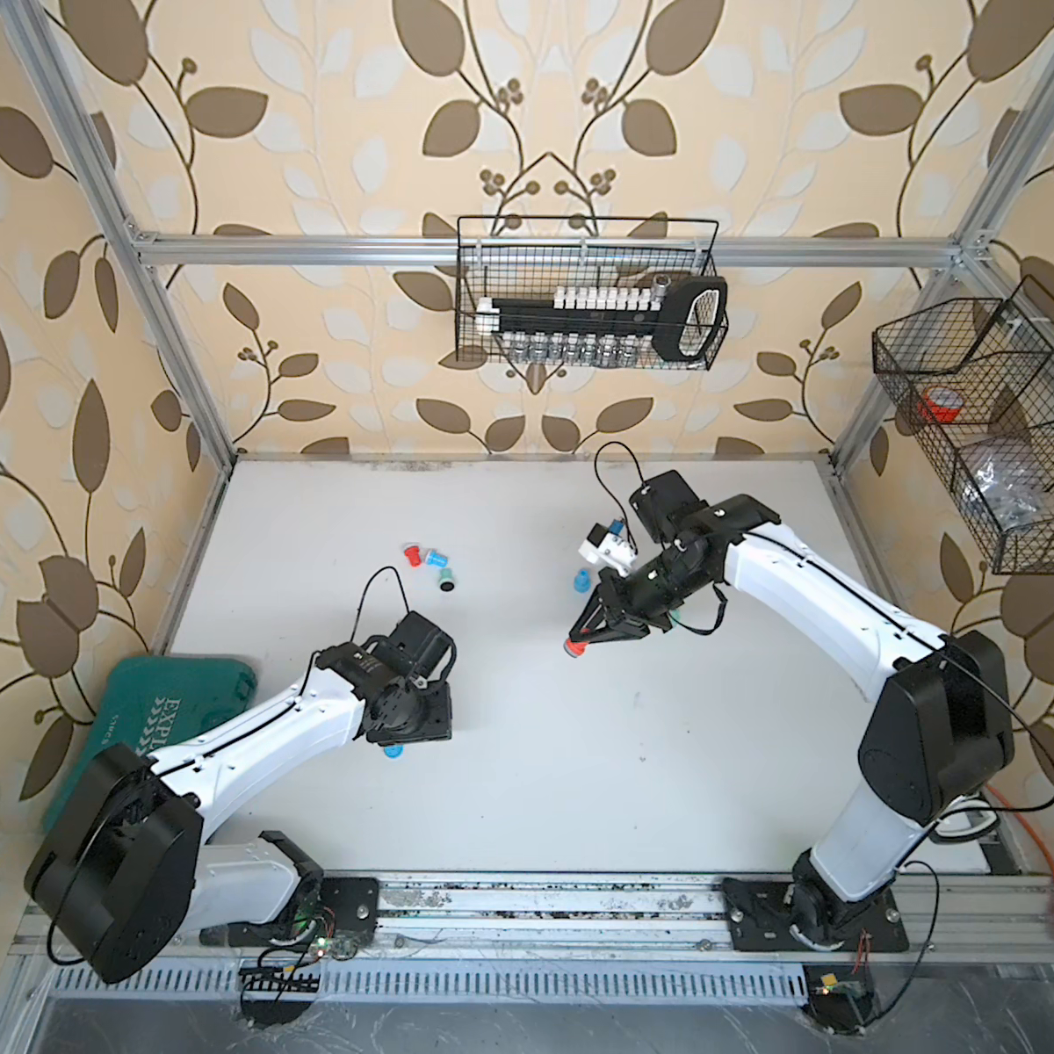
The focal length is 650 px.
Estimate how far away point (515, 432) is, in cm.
122.6
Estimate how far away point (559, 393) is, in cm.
114.5
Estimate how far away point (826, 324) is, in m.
1.045
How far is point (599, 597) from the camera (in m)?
0.768
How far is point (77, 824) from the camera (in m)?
0.436
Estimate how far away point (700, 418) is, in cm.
119.1
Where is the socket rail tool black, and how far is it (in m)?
(686, 315), 0.845 m
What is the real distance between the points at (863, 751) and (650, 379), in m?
0.750
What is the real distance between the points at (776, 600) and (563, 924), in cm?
47.0
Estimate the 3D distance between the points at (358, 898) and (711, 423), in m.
0.951
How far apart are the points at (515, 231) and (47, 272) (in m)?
0.601
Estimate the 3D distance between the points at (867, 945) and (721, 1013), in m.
0.186
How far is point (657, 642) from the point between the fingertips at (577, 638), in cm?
9.6
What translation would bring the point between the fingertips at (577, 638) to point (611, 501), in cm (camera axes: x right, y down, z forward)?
4.5, -17.2, 1.4
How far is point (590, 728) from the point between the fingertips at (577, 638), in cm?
18.7
